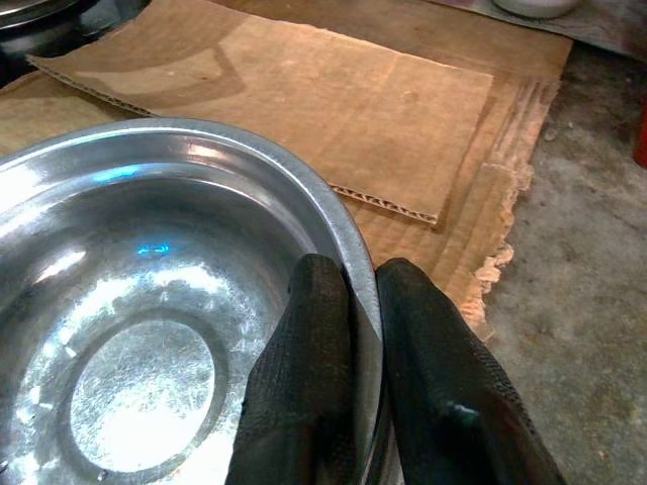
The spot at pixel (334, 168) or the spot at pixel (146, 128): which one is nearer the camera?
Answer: The spot at pixel (146, 128).
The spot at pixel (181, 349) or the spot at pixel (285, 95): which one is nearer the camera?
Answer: The spot at pixel (181, 349).
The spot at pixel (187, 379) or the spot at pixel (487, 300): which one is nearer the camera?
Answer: The spot at pixel (187, 379).
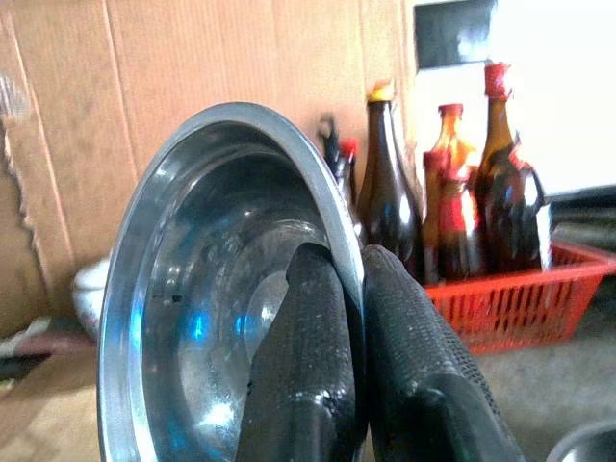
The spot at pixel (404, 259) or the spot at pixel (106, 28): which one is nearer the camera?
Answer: The spot at pixel (404, 259).
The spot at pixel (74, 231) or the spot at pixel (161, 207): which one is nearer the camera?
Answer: The spot at pixel (161, 207).
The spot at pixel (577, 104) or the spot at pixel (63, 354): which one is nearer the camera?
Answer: The spot at pixel (63, 354).
